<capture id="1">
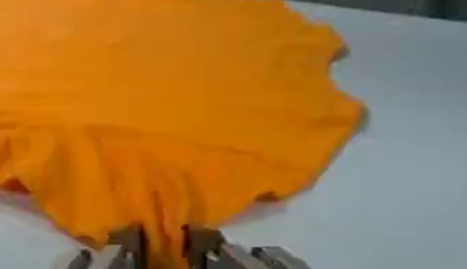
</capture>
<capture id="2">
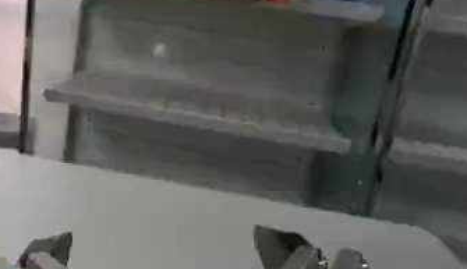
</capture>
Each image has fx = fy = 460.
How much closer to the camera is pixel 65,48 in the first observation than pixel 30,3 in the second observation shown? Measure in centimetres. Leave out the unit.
76.4

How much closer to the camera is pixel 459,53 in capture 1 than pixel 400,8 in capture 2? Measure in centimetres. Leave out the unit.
72.3

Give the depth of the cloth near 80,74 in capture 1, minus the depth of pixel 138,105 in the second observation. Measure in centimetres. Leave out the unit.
-96.7

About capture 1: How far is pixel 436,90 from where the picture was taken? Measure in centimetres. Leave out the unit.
41.2

